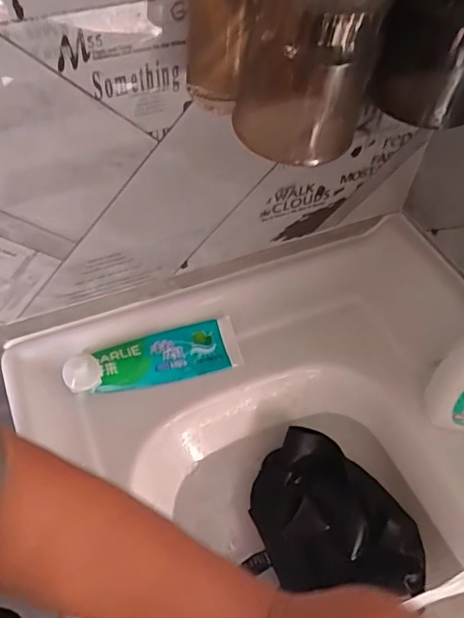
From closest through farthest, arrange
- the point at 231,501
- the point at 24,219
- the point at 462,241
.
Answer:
the point at 24,219
the point at 231,501
the point at 462,241

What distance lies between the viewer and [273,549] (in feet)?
1.60

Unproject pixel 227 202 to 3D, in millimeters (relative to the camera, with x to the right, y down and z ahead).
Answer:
(-5, -100, 501)

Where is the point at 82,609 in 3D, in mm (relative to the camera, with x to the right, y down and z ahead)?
(-89, 179, 303)

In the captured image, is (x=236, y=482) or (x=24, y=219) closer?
(x=24, y=219)

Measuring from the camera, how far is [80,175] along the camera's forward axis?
1.355 feet

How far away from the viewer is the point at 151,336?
543mm

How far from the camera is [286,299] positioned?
59.4 cm

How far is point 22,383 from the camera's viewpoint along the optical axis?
1.640ft

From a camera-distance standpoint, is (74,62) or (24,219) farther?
(24,219)

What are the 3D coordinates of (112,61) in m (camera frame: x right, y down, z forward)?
(-0.081, -0.167, 0.357)

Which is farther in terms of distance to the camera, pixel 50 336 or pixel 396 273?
pixel 396 273

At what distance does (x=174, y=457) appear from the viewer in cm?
51.7

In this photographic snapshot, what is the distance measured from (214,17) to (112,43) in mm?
68

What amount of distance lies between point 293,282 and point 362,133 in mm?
173

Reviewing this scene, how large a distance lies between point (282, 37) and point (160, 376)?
338 millimetres

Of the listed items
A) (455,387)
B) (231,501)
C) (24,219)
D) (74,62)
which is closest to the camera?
(74,62)

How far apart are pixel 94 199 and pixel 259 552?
0.35 m

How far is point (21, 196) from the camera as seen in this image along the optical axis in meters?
0.40

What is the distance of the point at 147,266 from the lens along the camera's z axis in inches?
20.46

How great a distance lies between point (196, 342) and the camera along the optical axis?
554 mm

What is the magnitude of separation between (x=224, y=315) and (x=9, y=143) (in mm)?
278

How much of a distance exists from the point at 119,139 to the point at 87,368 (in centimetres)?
20.8
